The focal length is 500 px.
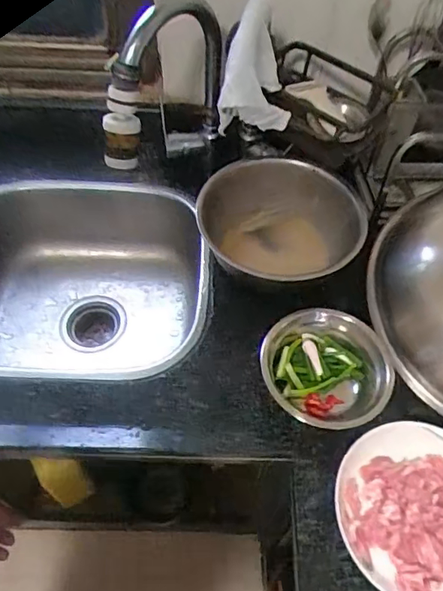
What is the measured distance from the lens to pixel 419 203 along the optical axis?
70.2 centimetres

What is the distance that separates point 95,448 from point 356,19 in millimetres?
726

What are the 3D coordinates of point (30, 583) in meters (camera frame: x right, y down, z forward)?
(-0.455, 0.686, 1.211)

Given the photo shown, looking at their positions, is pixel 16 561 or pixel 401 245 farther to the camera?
pixel 16 561

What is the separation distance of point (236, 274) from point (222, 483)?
2.494ft

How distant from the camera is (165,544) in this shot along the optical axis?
1.28 meters

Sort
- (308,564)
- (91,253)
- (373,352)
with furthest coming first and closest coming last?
(91,253)
(373,352)
(308,564)

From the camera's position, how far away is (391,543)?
525 mm

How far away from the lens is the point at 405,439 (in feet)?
1.90

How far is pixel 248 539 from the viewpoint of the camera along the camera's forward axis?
1276 millimetres

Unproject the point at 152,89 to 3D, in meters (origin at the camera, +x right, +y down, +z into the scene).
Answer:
(-0.114, -0.342, 0.828)

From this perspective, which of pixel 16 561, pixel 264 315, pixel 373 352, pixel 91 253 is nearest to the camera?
pixel 373 352

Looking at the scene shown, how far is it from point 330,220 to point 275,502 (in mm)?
823

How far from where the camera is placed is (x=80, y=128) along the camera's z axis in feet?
2.77

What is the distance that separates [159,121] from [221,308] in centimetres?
32.0

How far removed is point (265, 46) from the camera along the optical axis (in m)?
0.57

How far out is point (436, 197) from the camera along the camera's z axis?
669 mm

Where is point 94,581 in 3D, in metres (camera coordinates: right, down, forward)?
(-0.308, 0.696, 1.235)

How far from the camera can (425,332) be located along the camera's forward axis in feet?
2.05

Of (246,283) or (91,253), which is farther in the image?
(91,253)

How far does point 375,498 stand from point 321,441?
82 millimetres

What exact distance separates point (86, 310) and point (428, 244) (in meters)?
0.58

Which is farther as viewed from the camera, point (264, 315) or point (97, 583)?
point (97, 583)
